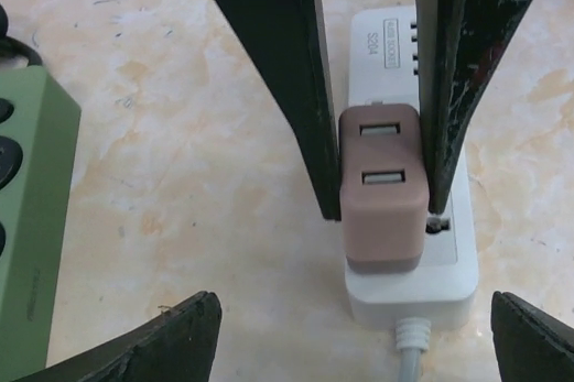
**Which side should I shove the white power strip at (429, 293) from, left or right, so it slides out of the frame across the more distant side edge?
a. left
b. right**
b. right

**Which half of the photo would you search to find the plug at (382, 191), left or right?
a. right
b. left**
a. right

